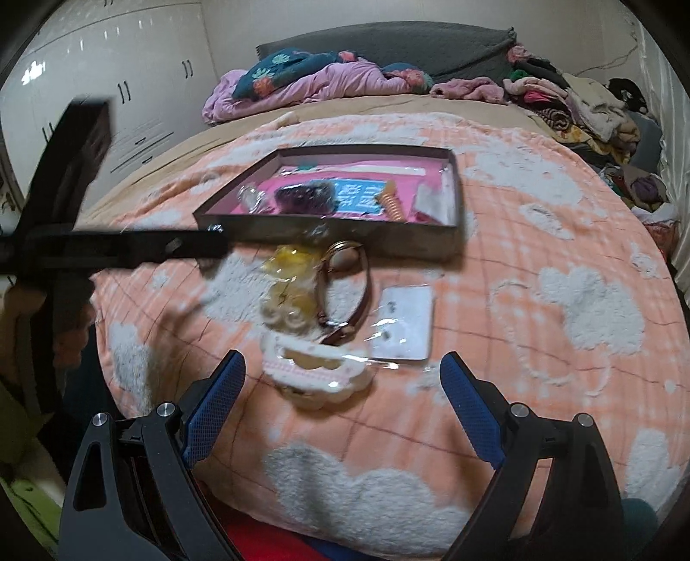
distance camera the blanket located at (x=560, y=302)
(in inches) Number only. 6.8
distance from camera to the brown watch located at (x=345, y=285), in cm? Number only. 23.0
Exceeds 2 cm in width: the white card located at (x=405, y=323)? Yes
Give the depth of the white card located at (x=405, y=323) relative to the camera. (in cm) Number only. 18.4
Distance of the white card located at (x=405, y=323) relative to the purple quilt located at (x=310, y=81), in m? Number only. 1.619
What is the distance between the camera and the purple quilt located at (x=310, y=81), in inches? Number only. 48.1
